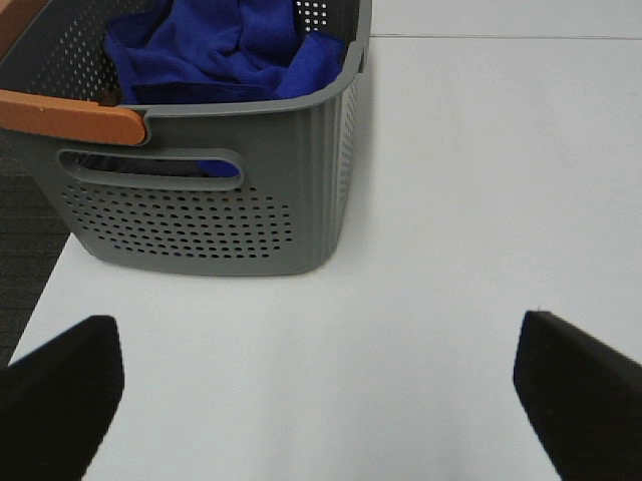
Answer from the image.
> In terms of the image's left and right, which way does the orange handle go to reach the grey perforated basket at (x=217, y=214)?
right
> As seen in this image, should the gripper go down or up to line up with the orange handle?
up
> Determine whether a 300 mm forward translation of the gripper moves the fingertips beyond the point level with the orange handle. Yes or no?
Yes.
